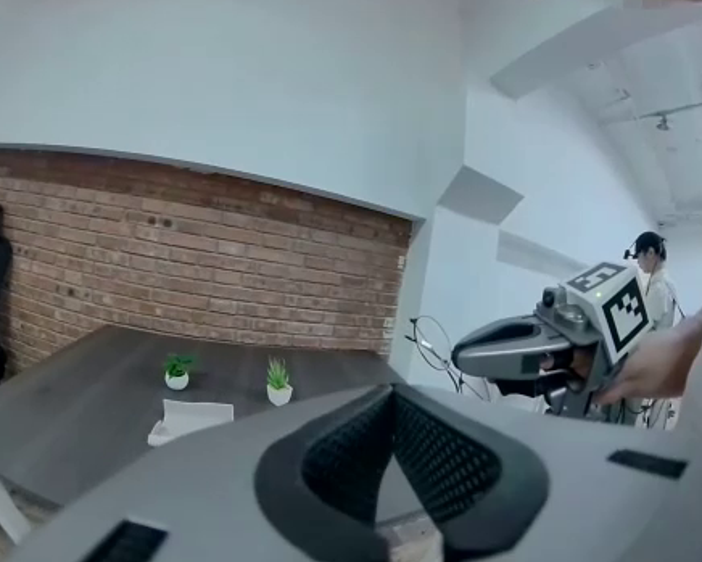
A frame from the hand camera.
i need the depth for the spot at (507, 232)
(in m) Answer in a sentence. The z-distance from the camera to the spot at (507, 232) is 1.184 meters.
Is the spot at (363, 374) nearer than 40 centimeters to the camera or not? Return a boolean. False
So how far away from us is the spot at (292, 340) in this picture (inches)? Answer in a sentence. The distance between the lens and the spot at (292, 340) is 42.2 inches.
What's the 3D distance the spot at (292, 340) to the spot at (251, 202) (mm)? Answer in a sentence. The spot at (251, 202) lies at a distance from the spot at (292, 340) of about 615 millimeters.
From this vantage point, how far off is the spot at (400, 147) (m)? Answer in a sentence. The distance between the lens and the spot at (400, 147) is 0.960 meters.
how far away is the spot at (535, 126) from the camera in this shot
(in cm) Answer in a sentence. The camera is separated from the spot at (535, 126) by 119.4 centimeters.
